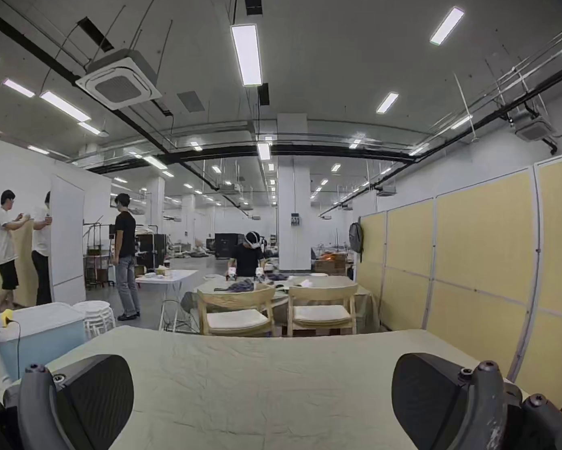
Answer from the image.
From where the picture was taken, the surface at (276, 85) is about 5.67 metres away.
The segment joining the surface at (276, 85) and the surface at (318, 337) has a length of 6.38 metres.
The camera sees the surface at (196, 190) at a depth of 9.11 metres.
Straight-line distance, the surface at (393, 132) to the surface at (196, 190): 8.27 metres.
